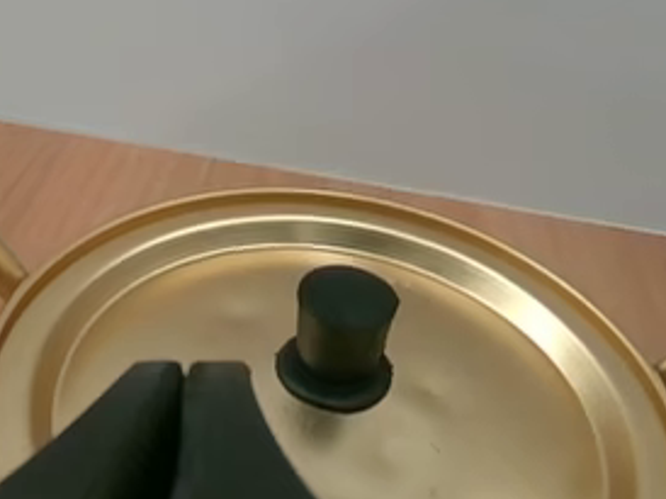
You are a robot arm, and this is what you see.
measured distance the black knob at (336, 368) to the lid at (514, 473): 4.7 cm.
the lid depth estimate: 21.4 cm.
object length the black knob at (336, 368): 3.3 cm.
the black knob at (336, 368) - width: 2.1 cm.
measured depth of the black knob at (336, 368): 21.6 cm.
